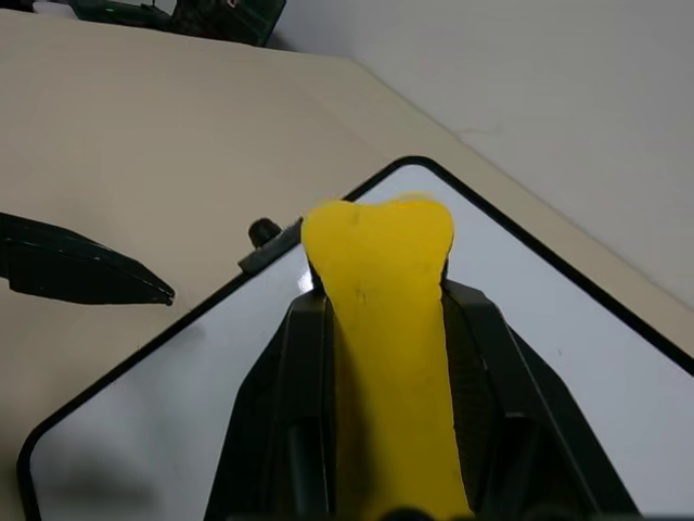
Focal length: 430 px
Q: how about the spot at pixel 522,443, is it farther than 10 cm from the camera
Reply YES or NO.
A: NO
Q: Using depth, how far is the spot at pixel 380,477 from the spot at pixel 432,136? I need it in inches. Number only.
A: 27.8
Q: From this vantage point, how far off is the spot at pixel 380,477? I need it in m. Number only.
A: 0.086
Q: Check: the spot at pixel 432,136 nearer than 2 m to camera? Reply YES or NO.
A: YES
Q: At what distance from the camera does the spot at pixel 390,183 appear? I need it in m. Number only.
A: 0.178
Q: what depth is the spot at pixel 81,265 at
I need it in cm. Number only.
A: 14.3
